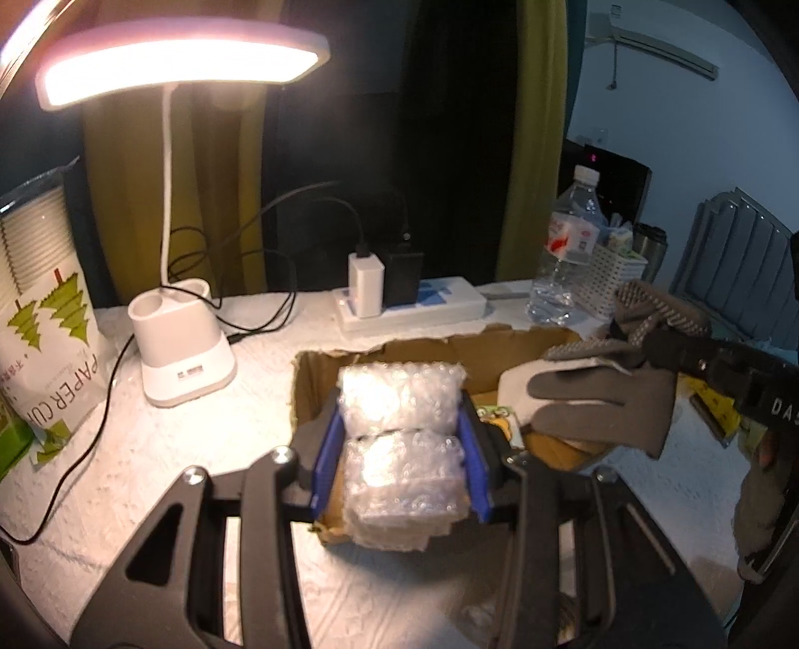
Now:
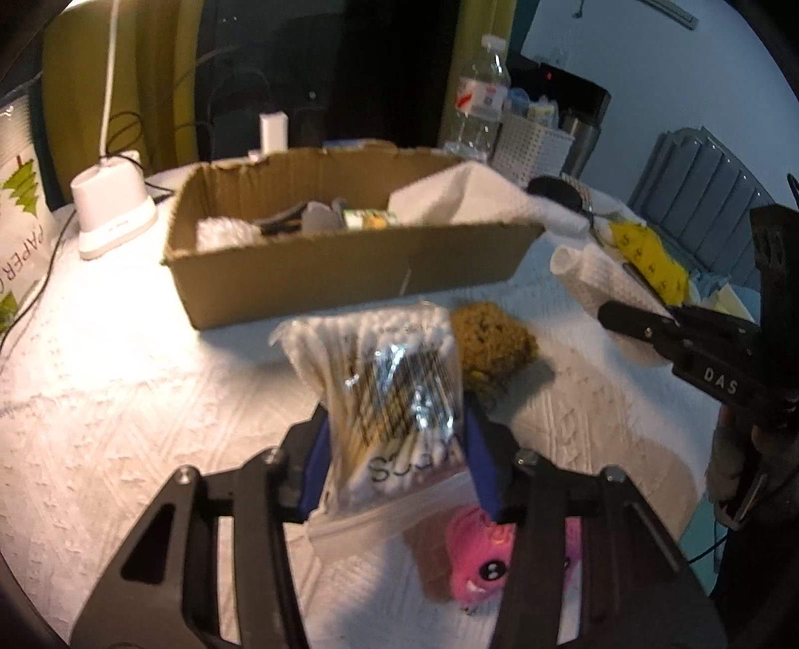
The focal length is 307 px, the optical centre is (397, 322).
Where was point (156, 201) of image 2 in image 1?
[231, 341]
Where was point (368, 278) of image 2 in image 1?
hidden
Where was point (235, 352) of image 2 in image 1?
[371, 569]
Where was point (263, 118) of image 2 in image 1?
[356, 265]
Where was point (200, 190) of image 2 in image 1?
[305, 376]
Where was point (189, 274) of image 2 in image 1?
[341, 534]
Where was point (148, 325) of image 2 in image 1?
hidden
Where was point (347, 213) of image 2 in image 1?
hidden
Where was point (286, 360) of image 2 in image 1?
hidden
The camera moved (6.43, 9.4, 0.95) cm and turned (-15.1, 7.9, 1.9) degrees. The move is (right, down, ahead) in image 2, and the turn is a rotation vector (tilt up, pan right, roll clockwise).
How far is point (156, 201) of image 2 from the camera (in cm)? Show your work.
In image 1: (231, 341)
Lens distortion: too large to triangulate
Depth by eye ≈ 25.8 cm
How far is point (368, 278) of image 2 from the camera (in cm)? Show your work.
In image 1: hidden, so can't triangulate
Depth by eye ≈ 19.0 cm
